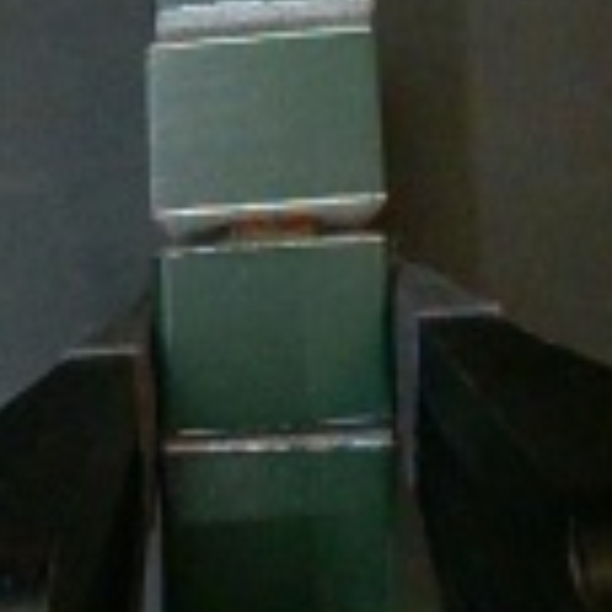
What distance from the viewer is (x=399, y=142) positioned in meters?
0.209

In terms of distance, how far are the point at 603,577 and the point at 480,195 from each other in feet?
0.463

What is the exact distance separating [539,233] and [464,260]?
0.063 ft

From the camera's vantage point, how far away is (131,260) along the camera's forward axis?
20.8 cm

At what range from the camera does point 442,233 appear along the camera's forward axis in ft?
0.691

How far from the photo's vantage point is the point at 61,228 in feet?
0.682

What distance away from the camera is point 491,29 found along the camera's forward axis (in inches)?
8.23

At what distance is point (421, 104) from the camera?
0.686 ft

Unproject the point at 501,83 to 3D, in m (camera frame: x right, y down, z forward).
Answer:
(0.049, -0.042, 0.210)

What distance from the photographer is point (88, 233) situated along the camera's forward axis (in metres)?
0.208

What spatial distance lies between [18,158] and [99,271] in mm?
30

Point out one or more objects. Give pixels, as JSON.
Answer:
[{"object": "roll", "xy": [265, 212]}]

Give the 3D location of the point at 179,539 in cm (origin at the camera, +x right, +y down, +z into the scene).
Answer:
(-1.8, 2.5, 12.4)

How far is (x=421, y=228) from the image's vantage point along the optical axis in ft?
0.689
